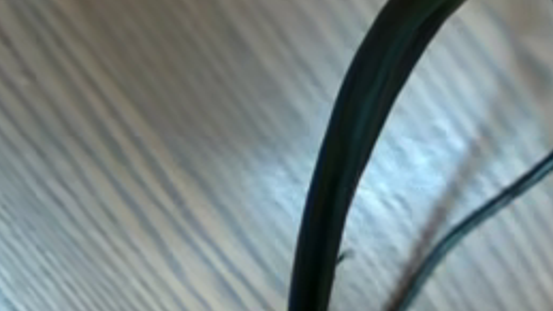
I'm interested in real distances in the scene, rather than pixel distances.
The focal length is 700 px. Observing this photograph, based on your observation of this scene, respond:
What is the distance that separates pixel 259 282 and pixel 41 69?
0.098 meters

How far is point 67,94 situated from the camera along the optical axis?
0.216m

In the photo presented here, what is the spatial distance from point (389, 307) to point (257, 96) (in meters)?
0.087

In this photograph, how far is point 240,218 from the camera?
0.754 ft

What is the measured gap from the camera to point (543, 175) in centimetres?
23.4

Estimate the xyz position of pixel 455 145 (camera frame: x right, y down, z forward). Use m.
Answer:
(0.060, -0.003, 0.230)

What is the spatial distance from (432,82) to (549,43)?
0.042 m

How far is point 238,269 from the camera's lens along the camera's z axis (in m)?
0.234

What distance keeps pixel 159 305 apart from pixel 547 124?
0.471ft

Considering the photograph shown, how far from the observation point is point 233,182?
0.227 metres

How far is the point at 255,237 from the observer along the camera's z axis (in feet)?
0.760

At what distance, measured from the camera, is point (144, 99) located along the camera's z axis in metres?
0.218

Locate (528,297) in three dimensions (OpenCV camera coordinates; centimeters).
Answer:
(9.0, 5.0, 24.5)

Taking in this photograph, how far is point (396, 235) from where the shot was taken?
235mm

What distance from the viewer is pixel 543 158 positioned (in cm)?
23.3

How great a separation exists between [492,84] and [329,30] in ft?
0.188

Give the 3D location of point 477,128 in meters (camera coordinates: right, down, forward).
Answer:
(0.067, -0.009, 0.229)

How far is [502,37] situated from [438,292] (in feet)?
0.297
